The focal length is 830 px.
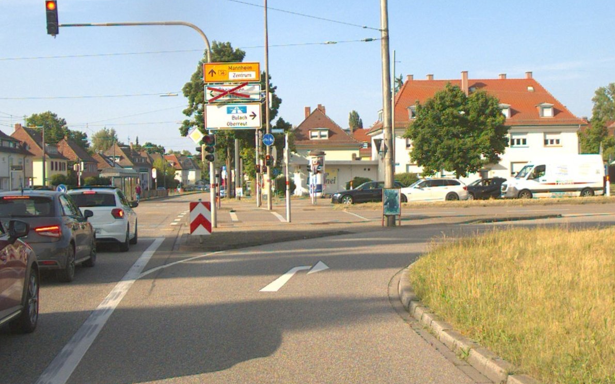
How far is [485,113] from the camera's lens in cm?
7023

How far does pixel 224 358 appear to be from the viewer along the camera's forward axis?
749 cm

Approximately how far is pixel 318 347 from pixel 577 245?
30.9 feet

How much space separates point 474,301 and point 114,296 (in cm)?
527

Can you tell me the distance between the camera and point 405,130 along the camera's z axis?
7234 centimetres

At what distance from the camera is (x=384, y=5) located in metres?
28.6

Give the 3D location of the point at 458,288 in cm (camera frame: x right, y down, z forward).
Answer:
(182, 111, 1002)

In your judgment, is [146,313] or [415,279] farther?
[415,279]

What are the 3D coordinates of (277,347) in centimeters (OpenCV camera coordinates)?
(-29, 142, 796)

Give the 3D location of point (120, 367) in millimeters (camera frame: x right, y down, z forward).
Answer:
(-1598, 1435, 7158)

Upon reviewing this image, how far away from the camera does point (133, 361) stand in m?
7.39

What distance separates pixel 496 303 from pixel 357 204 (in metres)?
33.5

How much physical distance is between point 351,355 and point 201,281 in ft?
21.0

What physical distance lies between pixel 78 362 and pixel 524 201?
37.2 m

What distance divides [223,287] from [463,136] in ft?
195

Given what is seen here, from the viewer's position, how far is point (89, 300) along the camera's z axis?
37.9 ft

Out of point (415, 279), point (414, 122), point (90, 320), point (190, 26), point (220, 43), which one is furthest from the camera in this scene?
point (220, 43)

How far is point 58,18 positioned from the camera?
2908 cm

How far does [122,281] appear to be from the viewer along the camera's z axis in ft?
45.0

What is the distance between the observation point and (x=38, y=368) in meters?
7.26

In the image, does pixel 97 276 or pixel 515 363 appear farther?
pixel 97 276

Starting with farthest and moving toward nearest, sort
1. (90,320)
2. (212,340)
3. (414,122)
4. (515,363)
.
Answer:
1. (414,122)
2. (90,320)
3. (212,340)
4. (515,363)

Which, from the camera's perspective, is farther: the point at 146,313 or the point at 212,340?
the point at 146,313
